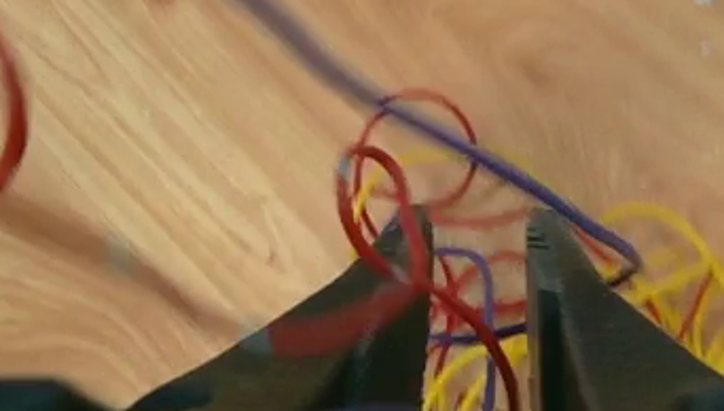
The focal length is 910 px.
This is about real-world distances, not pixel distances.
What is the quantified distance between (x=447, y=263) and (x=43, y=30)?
0.516 ft

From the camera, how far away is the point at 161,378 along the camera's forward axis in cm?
27.5

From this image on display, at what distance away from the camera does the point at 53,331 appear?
11.34 inches

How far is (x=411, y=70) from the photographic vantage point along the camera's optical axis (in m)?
0.274

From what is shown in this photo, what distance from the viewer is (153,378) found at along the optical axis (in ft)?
0.905

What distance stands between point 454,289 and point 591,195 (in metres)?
0.046

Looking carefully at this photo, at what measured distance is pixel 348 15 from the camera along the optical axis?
0.284 m

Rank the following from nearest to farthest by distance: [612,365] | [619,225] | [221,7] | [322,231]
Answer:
[612,365]
[619,225]
[322,231]
[221,7]

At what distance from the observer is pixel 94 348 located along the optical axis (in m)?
0.283

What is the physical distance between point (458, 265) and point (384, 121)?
49 mm

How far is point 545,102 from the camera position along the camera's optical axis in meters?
0.259

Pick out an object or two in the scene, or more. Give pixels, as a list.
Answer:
- cables (646, 289)

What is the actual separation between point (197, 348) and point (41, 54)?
0.113m

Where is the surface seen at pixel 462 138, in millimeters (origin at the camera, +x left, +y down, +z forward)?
(-30, -19, 264)

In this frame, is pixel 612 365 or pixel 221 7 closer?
pixel 612 365

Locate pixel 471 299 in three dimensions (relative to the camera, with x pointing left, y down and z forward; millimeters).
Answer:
(-31, 26, 254)

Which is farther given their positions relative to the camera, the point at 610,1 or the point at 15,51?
the point at 15,51

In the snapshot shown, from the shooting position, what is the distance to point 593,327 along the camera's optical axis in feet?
0.306
